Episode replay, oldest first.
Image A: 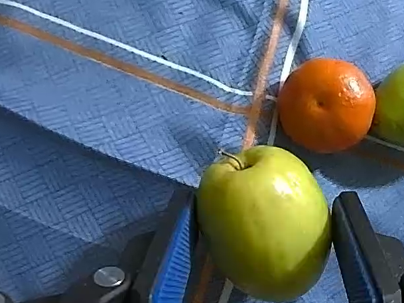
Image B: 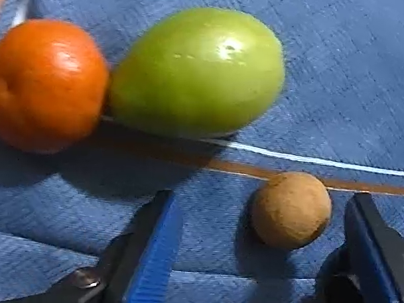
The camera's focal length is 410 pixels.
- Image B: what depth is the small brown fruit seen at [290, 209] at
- 12.3 centimeters
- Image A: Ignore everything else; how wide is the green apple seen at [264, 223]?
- 3.6 centimeters
